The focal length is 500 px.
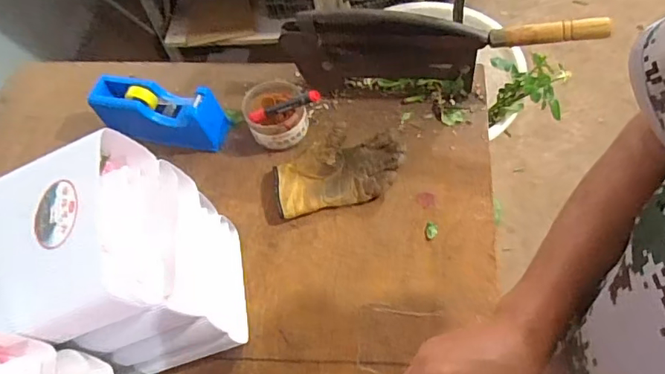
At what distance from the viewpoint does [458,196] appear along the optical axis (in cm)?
75.9

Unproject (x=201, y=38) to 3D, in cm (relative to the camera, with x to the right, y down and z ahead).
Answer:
(-39.6, -45.6, 158.5)

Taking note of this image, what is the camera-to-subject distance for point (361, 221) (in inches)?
29.94

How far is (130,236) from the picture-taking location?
533mm

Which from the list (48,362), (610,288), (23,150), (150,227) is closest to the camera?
(610,288)

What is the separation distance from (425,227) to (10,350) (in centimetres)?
50.9

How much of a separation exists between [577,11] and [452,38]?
1346mm

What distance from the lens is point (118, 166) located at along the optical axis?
56.9 cm

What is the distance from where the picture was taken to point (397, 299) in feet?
2.277

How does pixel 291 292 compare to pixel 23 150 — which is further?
pixel 23 150

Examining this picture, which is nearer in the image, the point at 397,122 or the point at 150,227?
the point at 150,227

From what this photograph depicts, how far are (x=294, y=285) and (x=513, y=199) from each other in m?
0.998

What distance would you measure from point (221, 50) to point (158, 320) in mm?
1422

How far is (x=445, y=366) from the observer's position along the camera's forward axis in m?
0.341

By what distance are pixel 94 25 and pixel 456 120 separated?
1.474 meters

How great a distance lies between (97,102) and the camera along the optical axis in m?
0.839

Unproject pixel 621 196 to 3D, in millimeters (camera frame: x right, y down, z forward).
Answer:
(237, 8, 386)

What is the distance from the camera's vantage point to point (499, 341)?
13.86 inches

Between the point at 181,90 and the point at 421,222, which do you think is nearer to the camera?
the point at 421,222

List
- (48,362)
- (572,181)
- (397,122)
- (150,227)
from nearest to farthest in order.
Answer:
(48,362), (150,227), (397,122), (572,181)

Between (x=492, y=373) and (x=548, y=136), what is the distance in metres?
1.395

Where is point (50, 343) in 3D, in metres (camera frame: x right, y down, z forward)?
(-0.255, 0.143, 0.486)

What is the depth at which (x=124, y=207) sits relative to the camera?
0.545 meters
